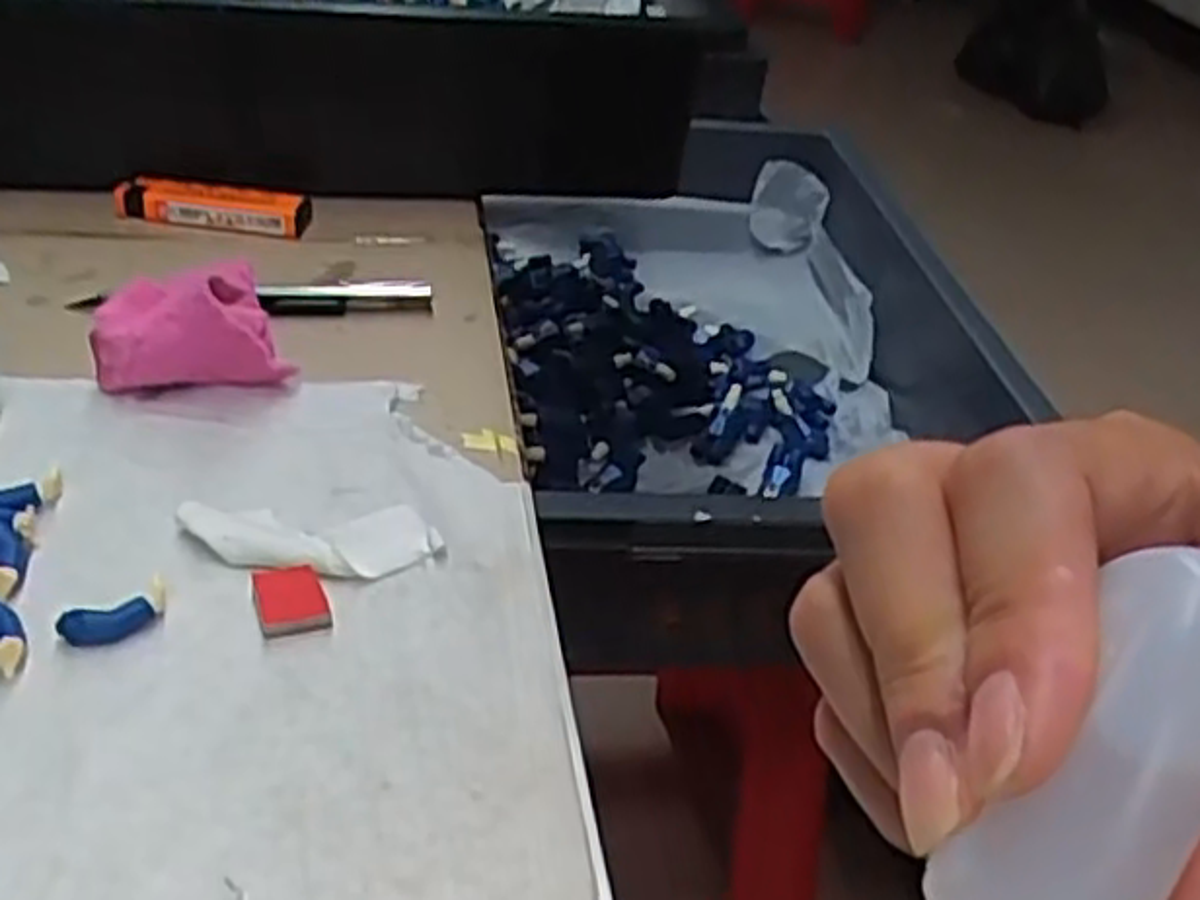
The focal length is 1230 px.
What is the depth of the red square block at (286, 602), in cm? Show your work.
Endpoints: (254, 607), (327, 595)
Actual size ≈ 2.0 cm
Size in pixels = √((327 - 254)² + (607 - 595)²) = 74 px
Distance from the camera = focal length · actual size / size in pixels = 1230 · 2.0 / 74 = 33.2 cm
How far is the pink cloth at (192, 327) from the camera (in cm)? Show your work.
Endpoints: (88, 335), (270, 324)
Actual size ≈ 6.3 cm
Size in pixels = √((270 - 88)² + (335 - 324)²) = 182 px
Distance from the camera = focal length · actual size / size in pixels = 1230 · 6.3 / 182 = 42.6 cm
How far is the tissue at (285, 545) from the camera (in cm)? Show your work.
Endpoints: (193, 537), (442, 539)
Actual size ≈ 7.3 cm
Size in pixels = √((442 - 193)² + (539 - 537)²) = 249 px
Distance from the camera = focal length · actual size / size in pixels = 1230 · 7.3 / 249 = 36.1 cm
